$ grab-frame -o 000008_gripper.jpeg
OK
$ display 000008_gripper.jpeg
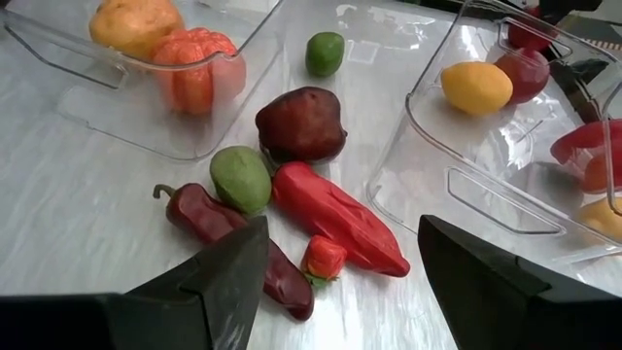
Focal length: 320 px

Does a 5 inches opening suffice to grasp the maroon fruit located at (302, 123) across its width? yes
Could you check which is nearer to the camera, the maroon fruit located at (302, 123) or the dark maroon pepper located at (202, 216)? the dark maroon pepper
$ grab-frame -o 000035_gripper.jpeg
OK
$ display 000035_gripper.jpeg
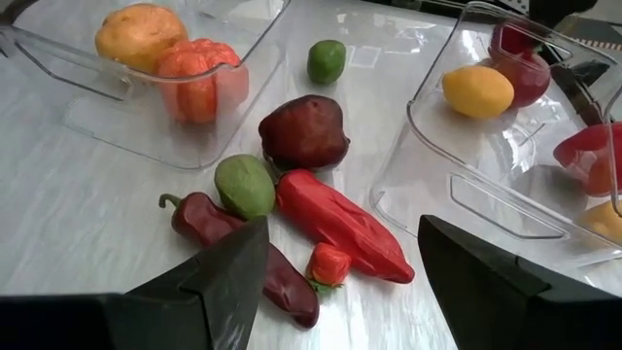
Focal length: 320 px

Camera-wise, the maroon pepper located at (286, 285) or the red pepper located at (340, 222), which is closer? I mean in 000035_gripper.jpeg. the maroon pepper
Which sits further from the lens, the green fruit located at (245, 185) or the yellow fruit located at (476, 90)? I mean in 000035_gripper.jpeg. the yellow fruit
